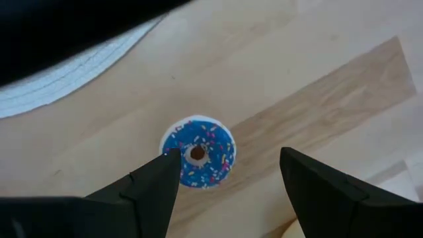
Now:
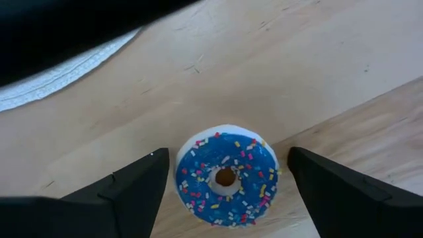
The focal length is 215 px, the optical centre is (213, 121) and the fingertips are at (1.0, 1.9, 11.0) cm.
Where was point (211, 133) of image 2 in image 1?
[186, 121]
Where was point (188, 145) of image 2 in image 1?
[170, 130]
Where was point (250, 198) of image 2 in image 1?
[215, 165]
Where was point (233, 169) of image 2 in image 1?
[202, 146]
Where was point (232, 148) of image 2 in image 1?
[201, 130]
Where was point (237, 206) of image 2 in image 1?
[207, 171]
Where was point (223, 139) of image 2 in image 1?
[194, 124]
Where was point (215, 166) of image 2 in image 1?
[189, 144]
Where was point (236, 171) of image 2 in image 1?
[205, 147]
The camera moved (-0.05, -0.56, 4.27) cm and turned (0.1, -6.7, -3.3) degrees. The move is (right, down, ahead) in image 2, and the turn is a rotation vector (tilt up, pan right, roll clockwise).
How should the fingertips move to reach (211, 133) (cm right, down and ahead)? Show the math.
Match in image 1: (186, 121)
Lens distortion: small
Without the rotation = (186, 121) rotated by (-0.1, 6.7, 3.3) degrees = (211, 121)
Parallax in y = 121 − 133 = -12 px
Pixels from centre = 121 − 121 = 0 px
Depth = (focal length × move down − pixels from centre × move ahead) / parallax = (215 × (-0.56) − 0 × 4.27) / (-12) = (-120.4 − 0) / (-12) = -120.4 / (-12) = 10.0 cm
Right of the camera = (x − centre x) × depth / focal length = (211 − 213) × 10.0 / 215 = -0.1 cm
Down from the camera = (y − centre y) × depth / focal length = (133 − 121) × 10.0 / 215 = 0.6 cm
Offset = (right, down, depth) − fingertips = (-0.1, 0.6, 10.0) − (1.0, 1.9, 11.0) = (-1.1, -1.3, -1.0) cm
Would closing now pinch that exact spot? maybe
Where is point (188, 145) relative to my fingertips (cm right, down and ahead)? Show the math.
Match in image 1: (170, 130)
Lens distortion: small, but there's too little parallax to triangulate reliably
Estimated depth ≈ 10.0 cm
Right of the camera = (x − centre x) × depth / focal length = (188 − 213) × 10.0 / 215 = -1.2 cm
Down from the camera = (y − centre y) × depth / focal length = (145 − 121) × 10.0 / 215 = 1.1 cm
Offset = (right, down, depth) − fingertips = (-1.2, 1.1, 10.0) − (1.0, 1.9, 11.0) = (-2.2, -0.8, -1.0) cm
Would closing now pinch that exact spot? maybe
